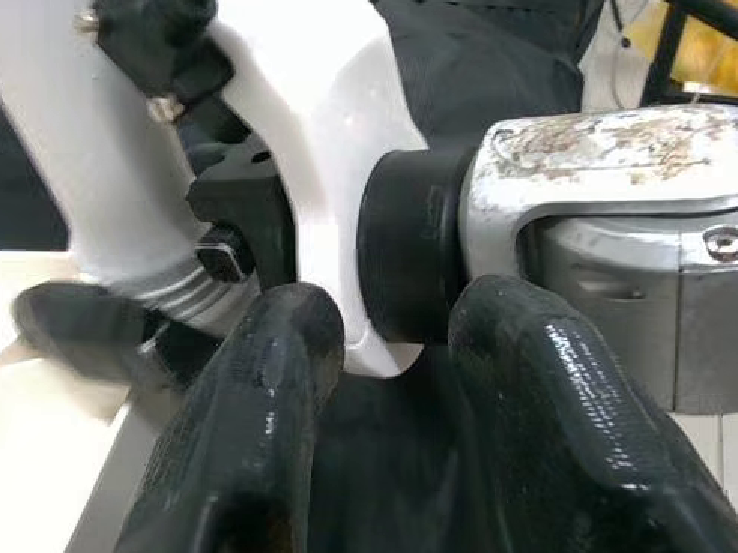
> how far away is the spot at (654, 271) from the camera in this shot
About 10.5cm.
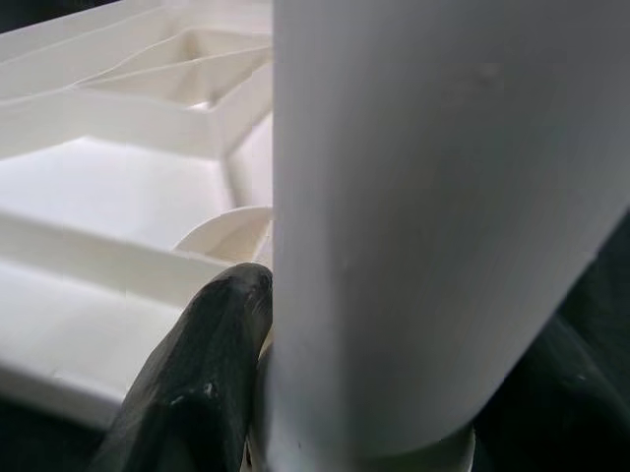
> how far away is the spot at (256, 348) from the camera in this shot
About 6.8cm.
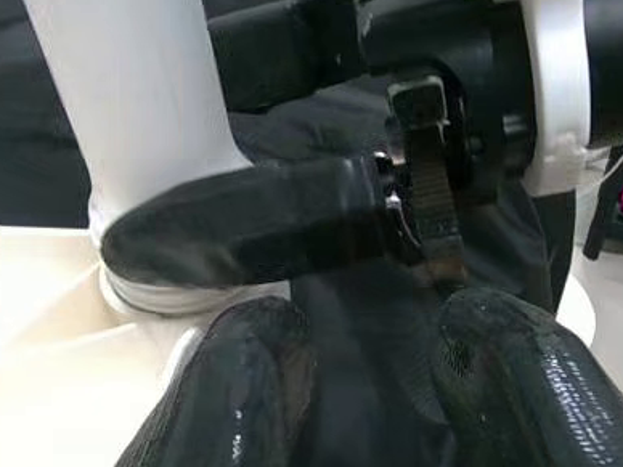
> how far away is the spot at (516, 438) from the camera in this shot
About 6.7cm.
